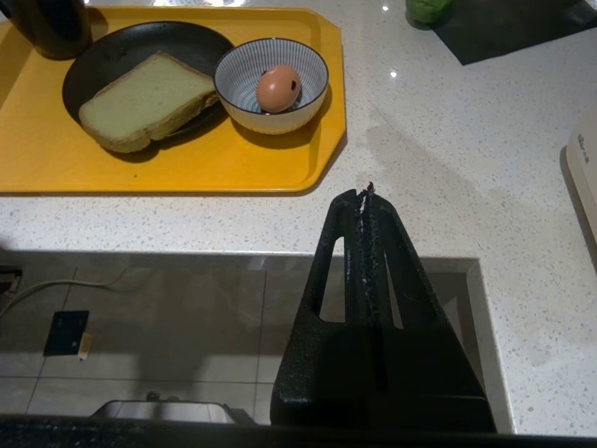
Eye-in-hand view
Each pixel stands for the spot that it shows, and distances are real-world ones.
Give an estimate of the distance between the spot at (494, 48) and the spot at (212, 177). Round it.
16 inches
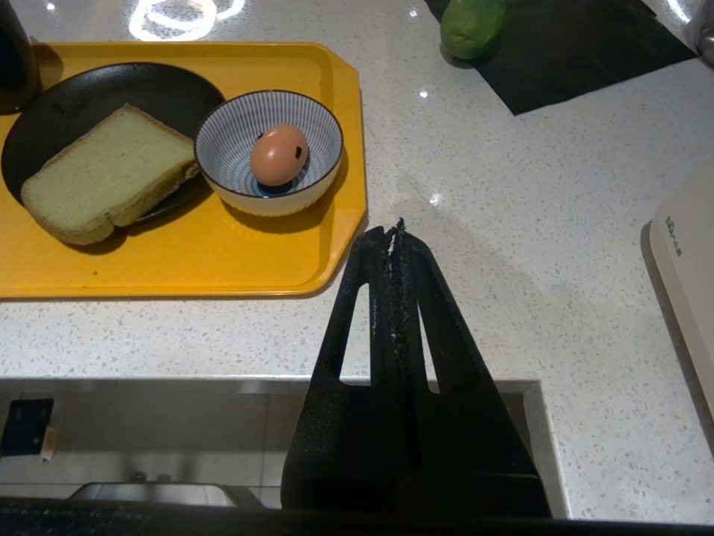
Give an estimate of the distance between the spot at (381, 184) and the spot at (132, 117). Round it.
9 inches
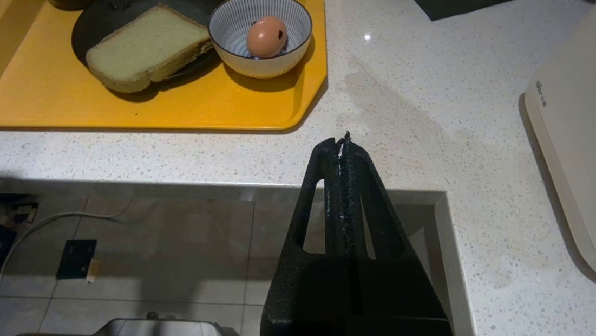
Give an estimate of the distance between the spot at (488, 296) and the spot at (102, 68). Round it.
18 inches
